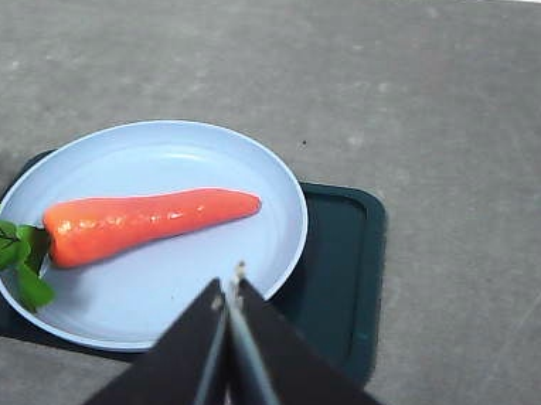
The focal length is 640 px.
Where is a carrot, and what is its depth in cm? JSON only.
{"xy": [89, 230], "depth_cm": 38.4}
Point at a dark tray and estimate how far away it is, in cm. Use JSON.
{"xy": [327, 298], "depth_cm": 38.5}
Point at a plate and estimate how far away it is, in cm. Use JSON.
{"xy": [118, 302], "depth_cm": 38.3}
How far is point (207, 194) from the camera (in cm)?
41.7
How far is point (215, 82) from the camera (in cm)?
58.0
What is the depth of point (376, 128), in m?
0.520
